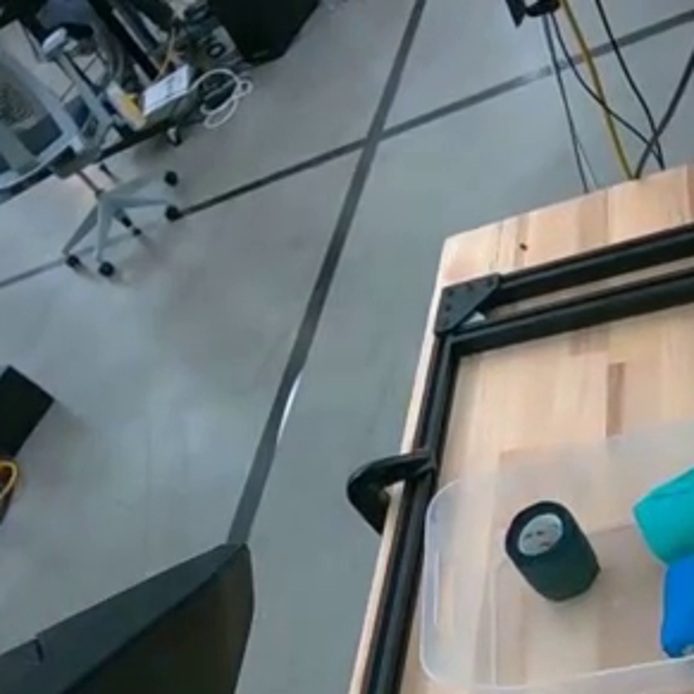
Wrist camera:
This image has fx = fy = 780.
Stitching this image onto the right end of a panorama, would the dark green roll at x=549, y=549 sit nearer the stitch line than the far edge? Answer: no
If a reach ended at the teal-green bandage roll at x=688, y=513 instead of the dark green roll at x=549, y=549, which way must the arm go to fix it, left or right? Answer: left
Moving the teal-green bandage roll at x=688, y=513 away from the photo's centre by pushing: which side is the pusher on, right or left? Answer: left
